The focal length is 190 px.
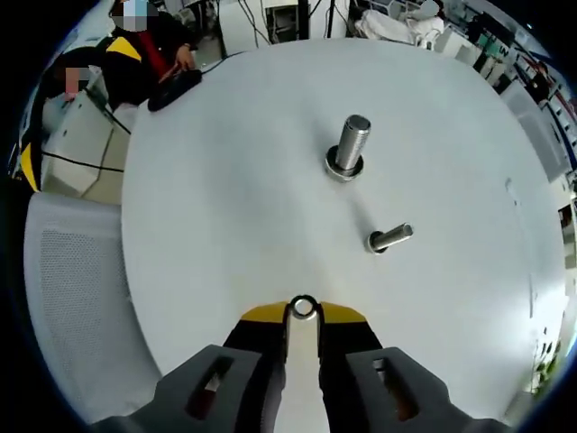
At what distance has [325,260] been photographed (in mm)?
158

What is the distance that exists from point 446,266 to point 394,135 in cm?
16.1

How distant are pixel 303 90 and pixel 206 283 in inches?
10.14

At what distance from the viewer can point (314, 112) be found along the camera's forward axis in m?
0.203

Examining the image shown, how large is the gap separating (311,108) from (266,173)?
105mm

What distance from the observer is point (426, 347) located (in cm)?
12.9

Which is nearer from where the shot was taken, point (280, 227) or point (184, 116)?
point (280, 227)

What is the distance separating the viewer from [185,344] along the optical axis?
0.451 ft

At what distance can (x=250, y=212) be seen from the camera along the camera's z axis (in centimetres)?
17.1

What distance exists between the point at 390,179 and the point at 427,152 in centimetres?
8.1

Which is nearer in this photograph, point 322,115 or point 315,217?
point 315,217

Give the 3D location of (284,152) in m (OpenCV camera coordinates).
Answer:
(-0.011, -0.069, 0.187)

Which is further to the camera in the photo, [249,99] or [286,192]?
[249,99]

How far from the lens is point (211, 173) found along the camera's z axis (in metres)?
0.184

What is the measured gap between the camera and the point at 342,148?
0.459 ft

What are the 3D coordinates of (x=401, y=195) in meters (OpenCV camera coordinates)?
(0.107, -0.026, 0.172)

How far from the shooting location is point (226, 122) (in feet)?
0.666

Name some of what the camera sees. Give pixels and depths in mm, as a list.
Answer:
- small bolt [389, 238]: 126 mm
- small metal washer [304, 308]: 128 mm
- large bolt [349, 147]: 133 mm
